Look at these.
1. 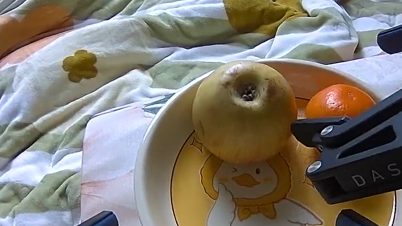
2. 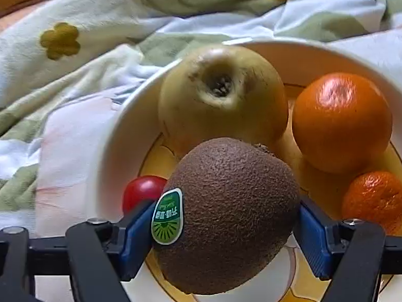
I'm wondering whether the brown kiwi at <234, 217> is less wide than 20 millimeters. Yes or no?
No.
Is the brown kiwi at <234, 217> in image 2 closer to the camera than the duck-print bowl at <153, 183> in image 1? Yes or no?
Yes.
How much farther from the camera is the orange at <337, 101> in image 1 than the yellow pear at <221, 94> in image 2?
29 millimeters.
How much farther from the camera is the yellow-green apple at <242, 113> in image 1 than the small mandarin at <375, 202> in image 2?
30 millimeters.
